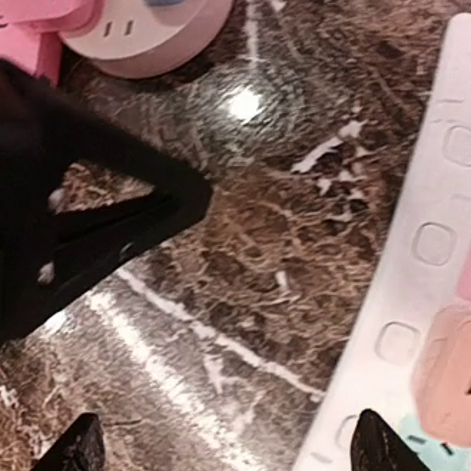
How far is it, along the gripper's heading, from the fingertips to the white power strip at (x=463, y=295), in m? Roughly 0.078 m ahead of the tips.
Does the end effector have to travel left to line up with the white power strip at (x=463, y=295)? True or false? False.
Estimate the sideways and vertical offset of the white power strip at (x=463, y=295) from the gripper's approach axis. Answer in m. You'd move 0.092 m to the right and 0.026 m down.
